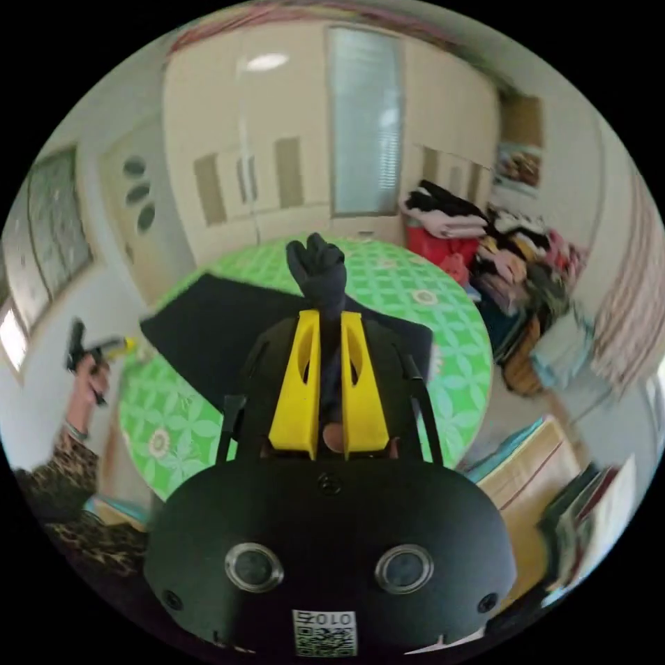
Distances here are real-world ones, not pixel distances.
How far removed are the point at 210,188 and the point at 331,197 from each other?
2.516 ft

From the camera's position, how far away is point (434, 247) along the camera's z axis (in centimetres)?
104.3

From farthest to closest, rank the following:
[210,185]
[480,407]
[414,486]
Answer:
[210,185] > [480,407] > [414,486]

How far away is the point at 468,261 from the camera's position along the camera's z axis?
1109 mm

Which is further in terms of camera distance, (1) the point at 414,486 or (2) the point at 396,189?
(2) the point at 396,189

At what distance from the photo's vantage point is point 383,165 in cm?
98.1

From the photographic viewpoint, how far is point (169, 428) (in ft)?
0.875

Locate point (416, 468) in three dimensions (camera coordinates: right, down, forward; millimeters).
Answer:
(25, 40, 46)

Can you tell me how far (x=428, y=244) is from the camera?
1.042 metres

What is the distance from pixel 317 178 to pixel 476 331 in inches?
46.91

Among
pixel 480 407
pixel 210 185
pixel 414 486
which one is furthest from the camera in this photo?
pixel 210 185

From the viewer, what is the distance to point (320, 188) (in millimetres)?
1034

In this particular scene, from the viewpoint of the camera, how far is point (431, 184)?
975 mm

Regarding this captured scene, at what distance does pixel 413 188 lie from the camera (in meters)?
1.091

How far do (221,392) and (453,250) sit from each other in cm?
136.7

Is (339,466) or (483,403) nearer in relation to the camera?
(339,466)

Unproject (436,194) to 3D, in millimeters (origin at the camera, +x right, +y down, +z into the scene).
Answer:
(633, -853, 930)

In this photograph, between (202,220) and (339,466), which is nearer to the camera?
(339,466)

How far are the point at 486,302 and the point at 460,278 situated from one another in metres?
0.274

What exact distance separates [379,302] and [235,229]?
3.691 feet

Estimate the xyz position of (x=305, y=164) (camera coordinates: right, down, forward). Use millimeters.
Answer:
(-160, -1006, 918)

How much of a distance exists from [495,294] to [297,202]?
55.00 inches

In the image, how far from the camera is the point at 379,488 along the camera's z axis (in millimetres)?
42
